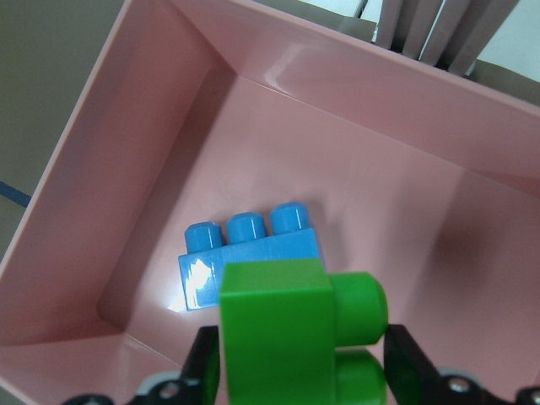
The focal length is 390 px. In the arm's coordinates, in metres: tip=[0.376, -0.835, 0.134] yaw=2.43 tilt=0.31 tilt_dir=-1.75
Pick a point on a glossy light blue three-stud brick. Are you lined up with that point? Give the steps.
Glossy light blue three-stud brick: pixel (293, 240)
Going straight down, the gripper lands at: (300, 343)
Offset right in the image ≈ -0.011 m
Offset up in the image ≈ 0.047 m
Image right, in the arm's axes = (cos(yaw), sin(yaw)) = (cos(2.43), sin(2.43)) = (-0.757, 0.653)
Image up, in the arm's axes = (-sin(yaw), cos(yaw)) = (-0.653, -0.757)
Move = offset right × image right + offset up × image up = -0.011 × (-0.757, 0.653) + 0.047 × (-0.653, -0.757) = (-0.022, -0.043) m
New position = tip + move = (0.376, -0.835) + (-0.022, -0.043) = (0.354, -0.878) m
Distance to move = √((-0.022)² + (-0.043)²) = 0.048 m
Lined up (within 0.02 m)? 0.048 ≥ 0.02, so no
